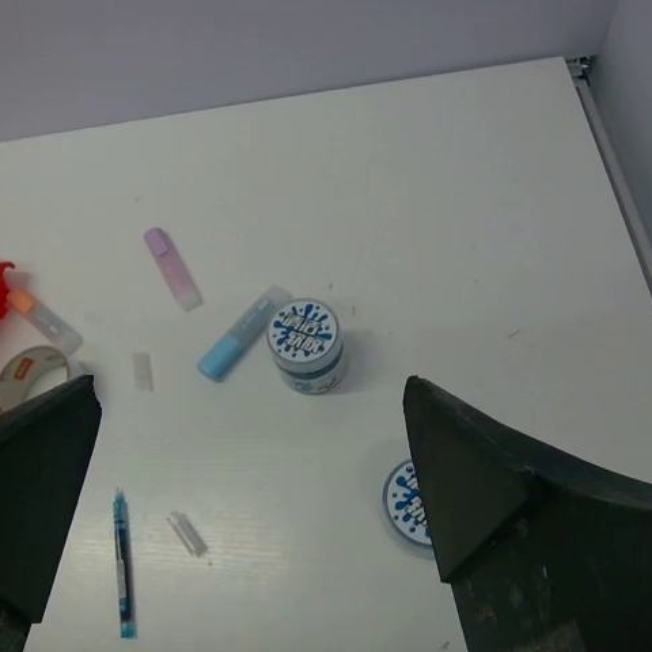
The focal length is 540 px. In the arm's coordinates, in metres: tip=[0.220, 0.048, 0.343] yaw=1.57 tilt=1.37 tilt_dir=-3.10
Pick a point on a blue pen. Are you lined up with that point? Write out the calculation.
Blue pen: at (120, 510)
Spot straight below the gripper: (353, 536)
Error right in the image ≈ -0.206 m
Error up in the image ≈ 0.026 m
Image right, in the arm's axes = (cos(yaw), sin(yaw)) = (cos(1.57), sin(1.57)) = (0.001, 1.000)
Image up, in the arm's axes = (-sin(yaw), cos(yaw)) = (-1.000, 0.001)
Move = error right × image right + error up × image up = -0.206 × (0.001, 1.000) + 0.026 × (-1.000, 0.001) = (-0.026, -0.206) m
Target = tip + move = (0.220, 0.048) + (-0.026, -0.206) = (0.194, -0.158) m
Distance to move = √((-0.026)² + (-0.206)²) = 0.208 m
Lined up (within 0.02 m)? 0.208 ≥ 0.02, so no
